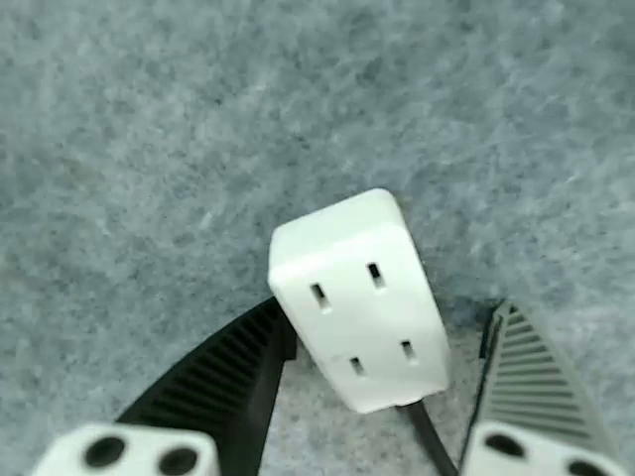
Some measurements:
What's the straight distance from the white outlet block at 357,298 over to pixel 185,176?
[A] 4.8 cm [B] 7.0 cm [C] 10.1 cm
A
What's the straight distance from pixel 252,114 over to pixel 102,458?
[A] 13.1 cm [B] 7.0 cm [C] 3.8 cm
B
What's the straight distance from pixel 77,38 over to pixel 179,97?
2.3 cm.
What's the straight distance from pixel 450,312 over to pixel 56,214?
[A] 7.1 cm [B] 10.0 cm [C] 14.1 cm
B
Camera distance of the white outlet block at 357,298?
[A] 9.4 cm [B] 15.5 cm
A
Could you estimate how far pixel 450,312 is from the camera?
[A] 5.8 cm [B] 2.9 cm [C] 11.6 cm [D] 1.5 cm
C
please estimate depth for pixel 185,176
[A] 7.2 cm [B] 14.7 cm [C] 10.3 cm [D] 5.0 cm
C
